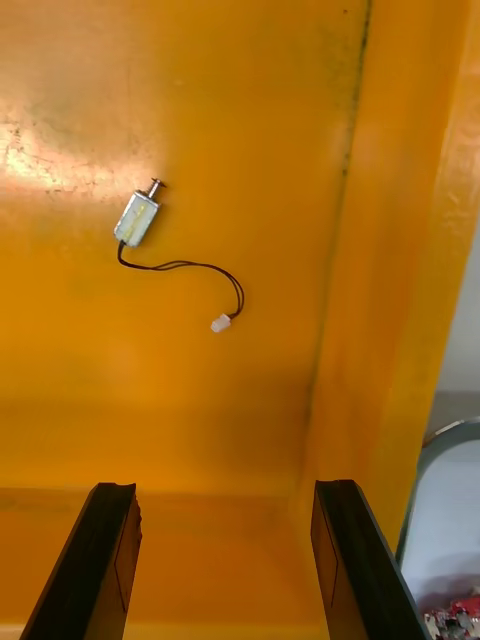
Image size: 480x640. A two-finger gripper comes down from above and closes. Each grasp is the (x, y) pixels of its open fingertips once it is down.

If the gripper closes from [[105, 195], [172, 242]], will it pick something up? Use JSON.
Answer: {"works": true}

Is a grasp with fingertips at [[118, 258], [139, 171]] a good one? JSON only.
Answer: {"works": true}

